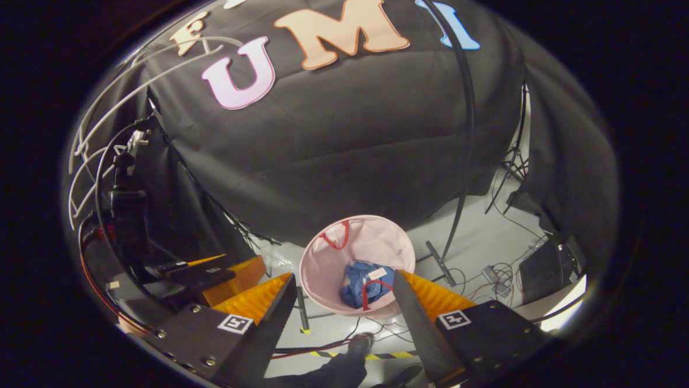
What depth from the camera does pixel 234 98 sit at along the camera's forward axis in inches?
19.75

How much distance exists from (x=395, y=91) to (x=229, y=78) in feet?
1.941

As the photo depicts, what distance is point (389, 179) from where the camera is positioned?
0.731 metres

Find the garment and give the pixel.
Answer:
[359,291]

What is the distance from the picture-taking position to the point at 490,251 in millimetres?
766

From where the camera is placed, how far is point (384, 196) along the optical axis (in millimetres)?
796

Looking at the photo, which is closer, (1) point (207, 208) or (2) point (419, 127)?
(2) point (419, 127)

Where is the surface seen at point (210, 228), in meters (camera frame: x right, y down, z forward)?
(-0.695, 0.195, 0.761)

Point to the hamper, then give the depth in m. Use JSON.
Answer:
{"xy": [370, 235], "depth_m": 0.735}

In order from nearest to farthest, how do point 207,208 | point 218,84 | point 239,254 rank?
point 218,84 < point 207,208 < point 239,254

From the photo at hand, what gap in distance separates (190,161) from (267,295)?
0.909 metres

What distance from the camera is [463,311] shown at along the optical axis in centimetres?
6.4

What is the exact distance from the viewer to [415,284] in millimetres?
114

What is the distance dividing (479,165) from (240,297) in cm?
93.3

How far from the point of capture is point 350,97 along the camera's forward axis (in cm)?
52.1

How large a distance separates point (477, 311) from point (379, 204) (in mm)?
781

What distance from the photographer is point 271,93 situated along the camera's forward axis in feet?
1.660

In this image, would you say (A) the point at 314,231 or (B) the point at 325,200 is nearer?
(B) the point at 325,200

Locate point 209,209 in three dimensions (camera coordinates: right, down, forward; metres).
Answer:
(-0.695, 0.081, 0.766)
